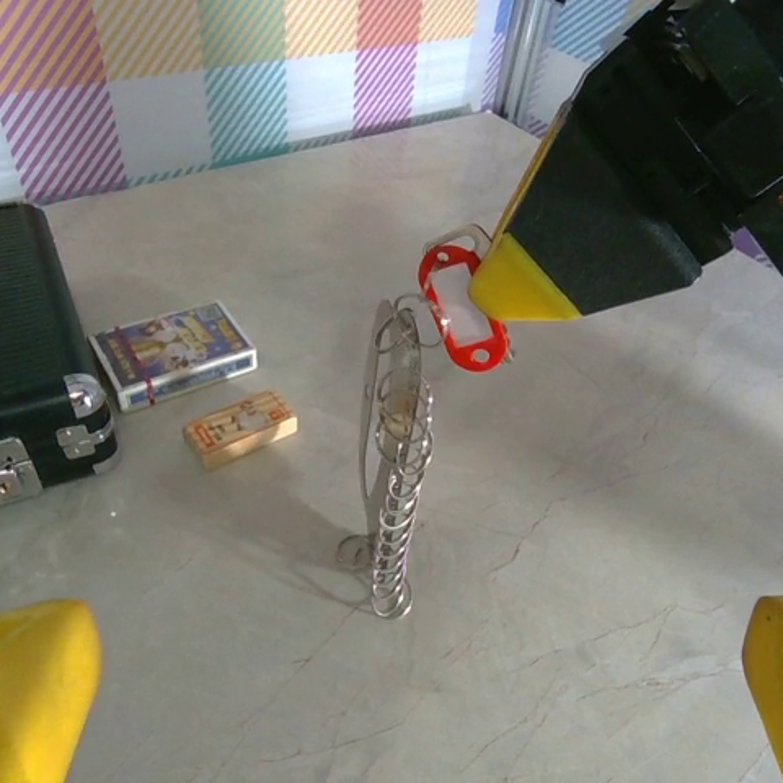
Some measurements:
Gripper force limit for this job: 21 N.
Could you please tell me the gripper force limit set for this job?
21 N
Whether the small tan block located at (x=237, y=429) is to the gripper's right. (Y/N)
N
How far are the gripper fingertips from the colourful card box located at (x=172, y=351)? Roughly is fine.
14 inches
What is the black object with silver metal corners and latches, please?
A hard carrying case
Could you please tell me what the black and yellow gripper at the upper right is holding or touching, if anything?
A red key tag
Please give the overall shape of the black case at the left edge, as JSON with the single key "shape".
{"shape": "rectangular box"}
